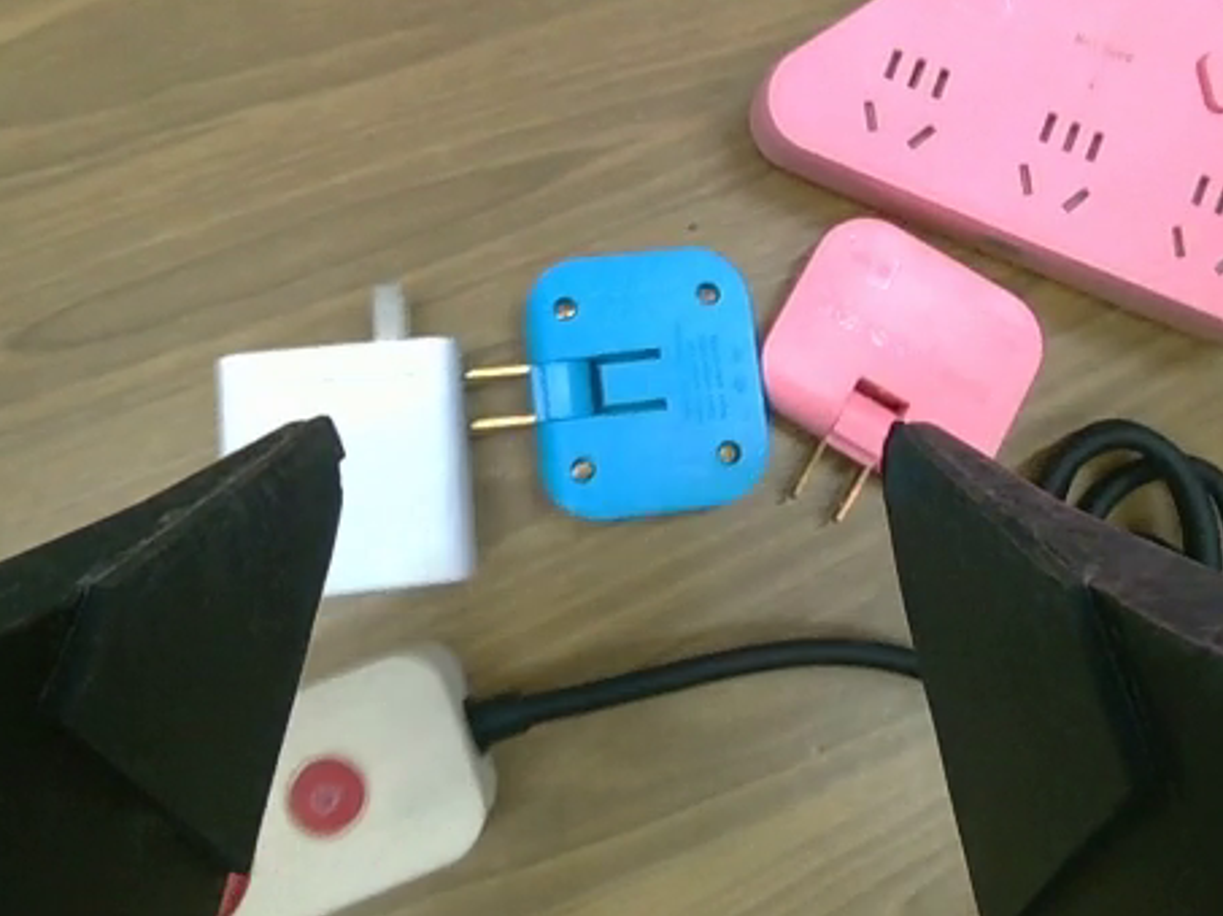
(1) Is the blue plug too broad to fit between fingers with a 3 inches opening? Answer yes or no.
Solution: No
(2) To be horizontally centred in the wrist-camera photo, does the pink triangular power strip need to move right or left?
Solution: Left
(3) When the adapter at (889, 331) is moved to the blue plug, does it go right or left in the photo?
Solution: Left
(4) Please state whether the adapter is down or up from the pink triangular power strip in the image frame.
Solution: Down
